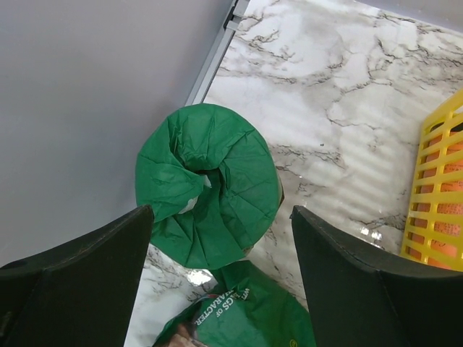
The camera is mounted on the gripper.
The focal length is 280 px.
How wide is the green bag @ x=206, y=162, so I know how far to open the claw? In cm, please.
Around 10.9 centimeters.
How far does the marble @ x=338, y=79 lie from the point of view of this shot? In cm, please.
Around 30.2 centimeters.
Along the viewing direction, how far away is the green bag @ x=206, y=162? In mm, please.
Around 201 millimeters.
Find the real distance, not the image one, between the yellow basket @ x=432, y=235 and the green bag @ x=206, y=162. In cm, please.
Around 18.2 centimeters.
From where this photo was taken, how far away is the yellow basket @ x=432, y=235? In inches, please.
Around 8.5 inches.
